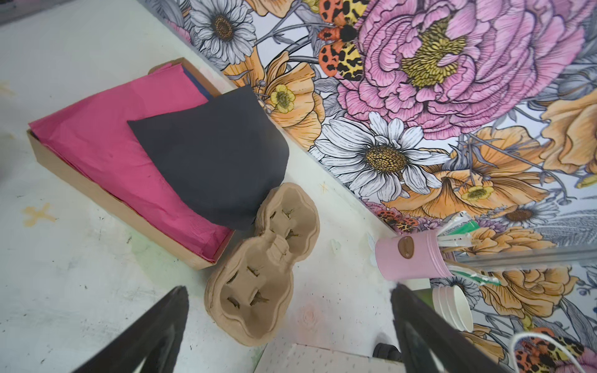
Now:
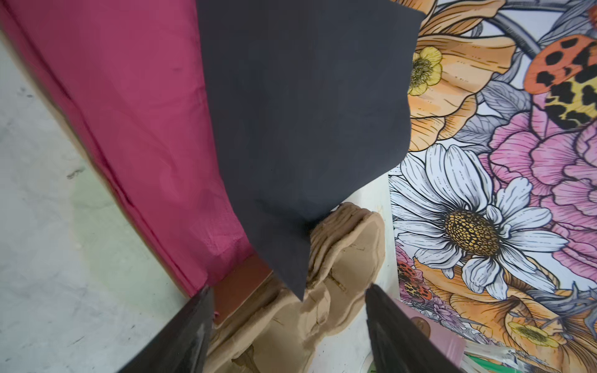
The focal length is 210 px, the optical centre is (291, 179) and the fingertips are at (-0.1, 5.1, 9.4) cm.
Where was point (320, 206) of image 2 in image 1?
[253, 197]
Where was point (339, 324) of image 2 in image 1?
[304, 253]
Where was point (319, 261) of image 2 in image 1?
[262, 221]
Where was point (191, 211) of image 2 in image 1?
[182, 226]
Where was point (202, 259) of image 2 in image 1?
[198, 245]
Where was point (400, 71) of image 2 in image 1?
[255, 113]
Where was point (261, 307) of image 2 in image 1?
[235, 250]
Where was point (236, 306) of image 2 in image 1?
[220, 253]
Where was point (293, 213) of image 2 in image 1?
[238, 208]
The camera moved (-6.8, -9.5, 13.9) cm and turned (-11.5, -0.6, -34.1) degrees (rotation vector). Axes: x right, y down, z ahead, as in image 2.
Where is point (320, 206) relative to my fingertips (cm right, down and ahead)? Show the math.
Match in image 1: (253, 197)
Lens distortion: small
Corrected for the turn = (253, 197) rotated by (11.5, 0.6, 34.1) degrees = (263, 133)
Shift in y = 133 - 206 = -73 px
Pixels from centre = 133 - 179 = -46 px
Depth = (focal length * move down - pixels from centre * move ahead) / shift = (210 * (-9.5) - (-46) * 13.9) / (-73) = (-1995 - (-639.4)) / (-73) = -1355.6 / (-73) = 18.6 cm
Right of the camera = (x - centre x) * depth / focal length = (320 - 291) * 18.6 / 210 = 2.6 cm
Down from the camera = (y - centre y) * depth / focal length = (206 - 179) * 18.6 / 210 = 2.4 cm
Offset = (right, down, depth) - fingertips = (2.6, 2.4, 18.6) - (-0.1, 5.1, 9.4) = (2.7, -2.7, 9.2) cm
If I closed now, would that point be between the fingertips? no
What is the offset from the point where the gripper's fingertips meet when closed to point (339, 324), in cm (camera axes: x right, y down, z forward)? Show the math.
Match in image 1: (304, 253)
Lens distortion: small
Corrected for the turn = (304, 253) rotated by (11.5, 0.6, 34.1) degrees = (276, 206)
Shift in y = 206 - 324 = -118 px
Pixels from centre = 206 - 179 = 27 px
Depth = (focal length * move down - pixels from centre * move ahead) / shift = (210 * (-9.5) - 27 * 13.9) / (-118) = (-1995 - 375.3) / (-118) = -2370.3 / (-118) = 20.1 cm
Right of the camera ~ 4.6 cm
Down from the camera ~ 13.0 cm
Offset = (right, down, depth) - fingertips = (4.6, 13.0, 20.1) - (-0.1, 5.1, 9.4) = (4.7, 7.9, 10.7) cm
If I closed now, would that point be between the fingertips? no
